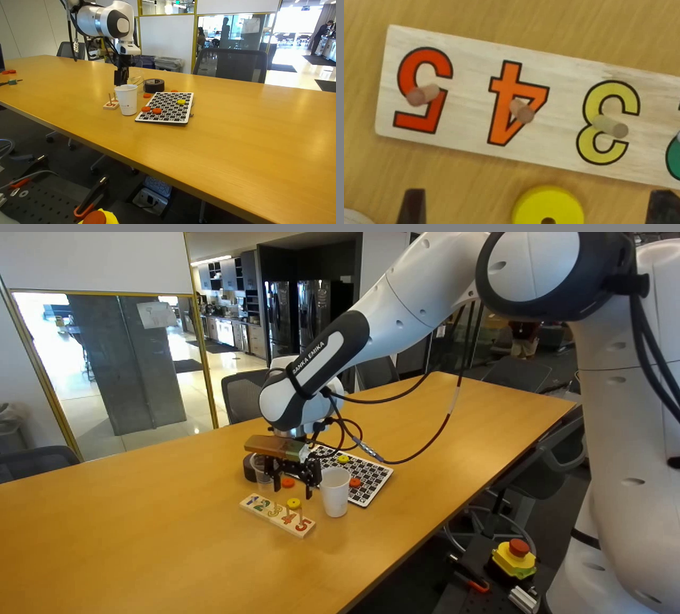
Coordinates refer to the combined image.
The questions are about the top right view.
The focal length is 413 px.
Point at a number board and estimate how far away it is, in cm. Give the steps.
Pixel: (564, 113)
Edges: (589, 173), (608, 65)
Size in the image = √((608 − 589)² + (173 − 65)²) = 110 px
Real size ≈ 5.3 cm
Depth = focal length × real size ÷ size in the image = 413 × 5.3 ÷ 110 = 19.9 cm
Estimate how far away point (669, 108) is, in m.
0.198
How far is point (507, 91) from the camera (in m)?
0.198
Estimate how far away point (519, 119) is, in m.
0.197
